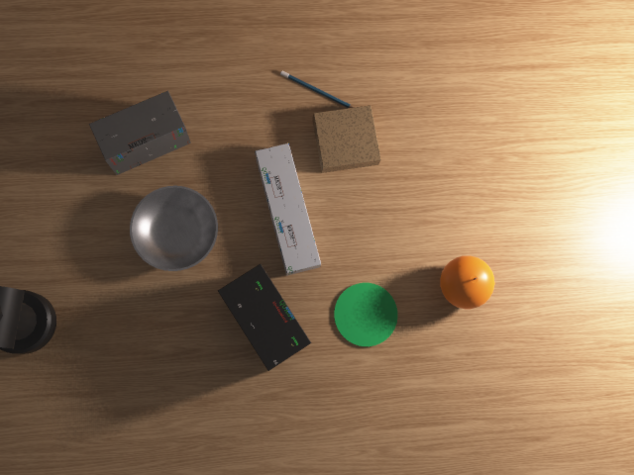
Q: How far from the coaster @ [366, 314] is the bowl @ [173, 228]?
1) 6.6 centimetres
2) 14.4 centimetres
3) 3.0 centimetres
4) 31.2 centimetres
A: 4
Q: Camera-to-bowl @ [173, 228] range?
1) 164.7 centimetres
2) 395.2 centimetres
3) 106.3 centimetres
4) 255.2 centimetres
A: 3
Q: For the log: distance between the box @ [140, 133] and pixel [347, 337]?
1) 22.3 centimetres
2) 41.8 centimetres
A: 2
